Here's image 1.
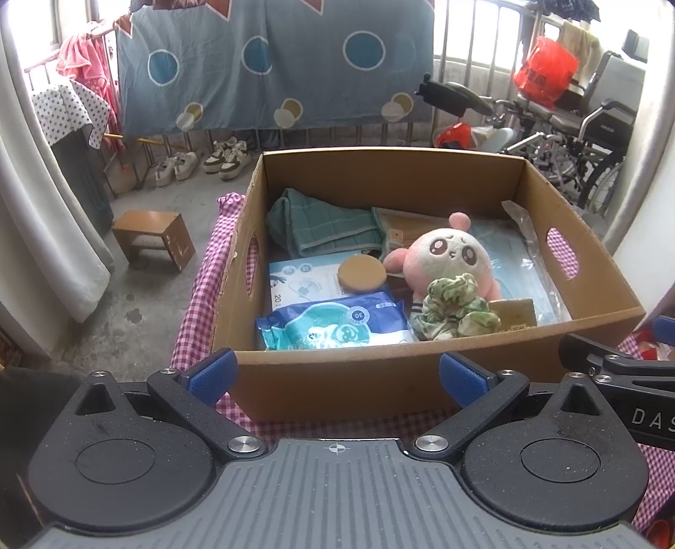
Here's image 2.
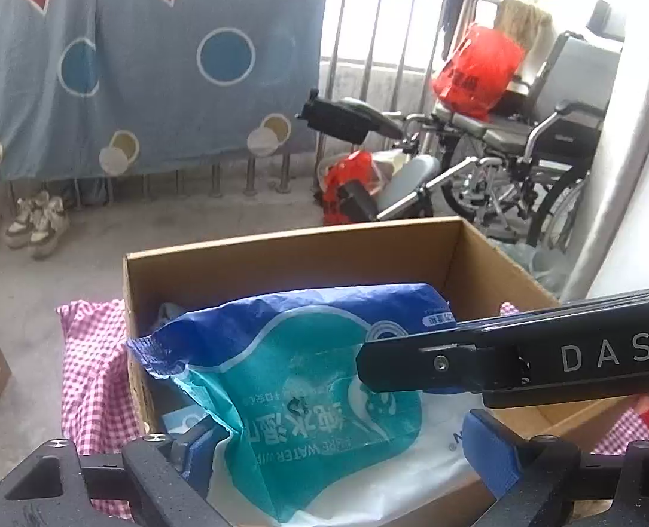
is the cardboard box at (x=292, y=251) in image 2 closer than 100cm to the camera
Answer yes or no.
Yes.

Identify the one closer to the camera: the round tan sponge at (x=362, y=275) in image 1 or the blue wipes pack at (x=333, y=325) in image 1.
Should be the blue wipes pack.

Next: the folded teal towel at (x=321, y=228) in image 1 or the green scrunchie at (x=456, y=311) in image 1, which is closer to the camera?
The closer one is the green scrunchie.

